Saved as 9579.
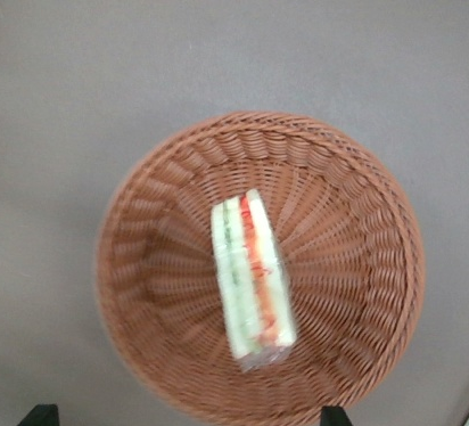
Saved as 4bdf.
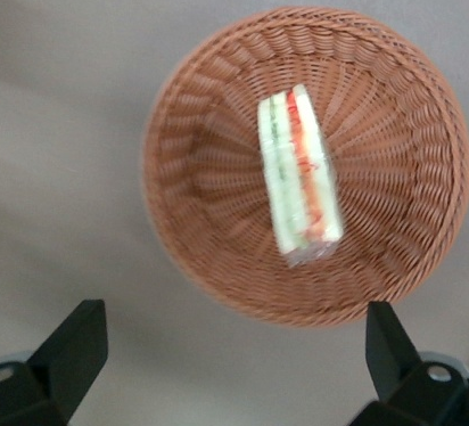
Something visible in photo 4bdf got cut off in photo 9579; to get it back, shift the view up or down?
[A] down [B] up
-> [A] down
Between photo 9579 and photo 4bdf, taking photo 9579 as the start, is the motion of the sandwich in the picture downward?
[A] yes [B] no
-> [B] no
